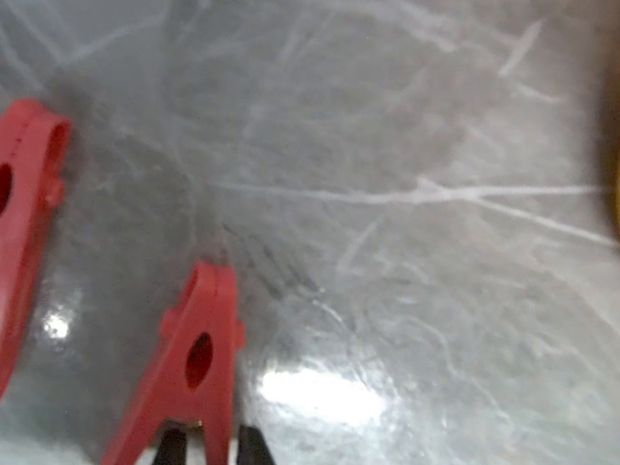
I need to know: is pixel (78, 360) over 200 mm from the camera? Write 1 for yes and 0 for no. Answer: 0
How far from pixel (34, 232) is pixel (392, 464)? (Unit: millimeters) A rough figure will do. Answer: 95 mm
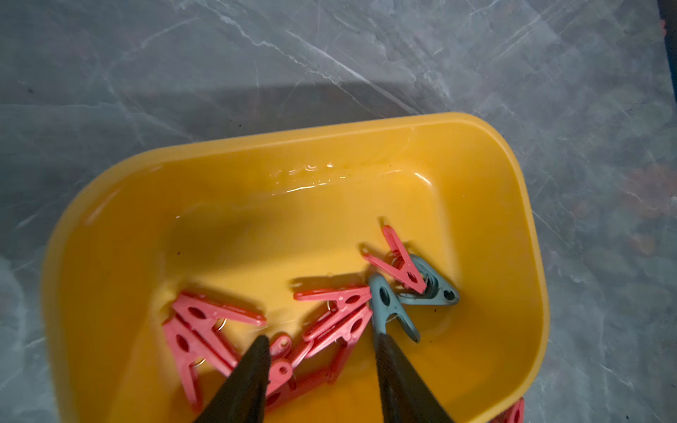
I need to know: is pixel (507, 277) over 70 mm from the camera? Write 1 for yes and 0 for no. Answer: 1
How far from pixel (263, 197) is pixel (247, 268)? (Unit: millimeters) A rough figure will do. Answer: 47 mm
